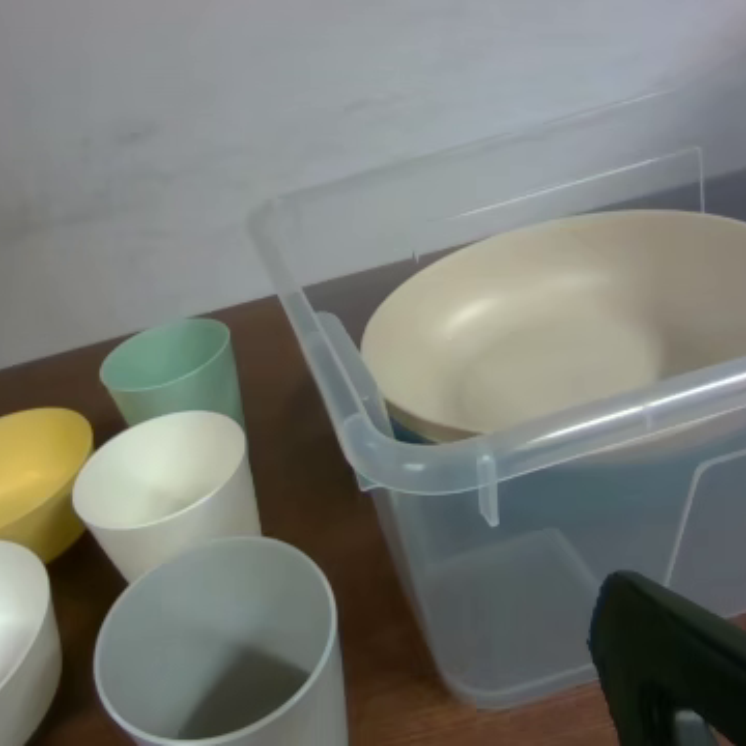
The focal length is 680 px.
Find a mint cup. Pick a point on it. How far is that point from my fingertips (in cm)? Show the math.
Where the fingertips would meet: at (273, 613), depth ~ 9.5 cm
Mint cup: at (191, 342), depth ~ 39.8 cm
Forward = object depth - fingertip depth = 39.8 - 9.5 = 30.3 cm
Right of the fingertips ~ -5.1 cm
Down from the fingertips ~ -5.3 cm
Total distance = sqrt(forward**2 + right**2 + down**2) = sqrt(30.3**2 + (-5.1)**2 + (-5.3)**2) = 31.2 cm
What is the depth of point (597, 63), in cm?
56.1
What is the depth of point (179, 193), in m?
0.57
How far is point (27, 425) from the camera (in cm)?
43.8
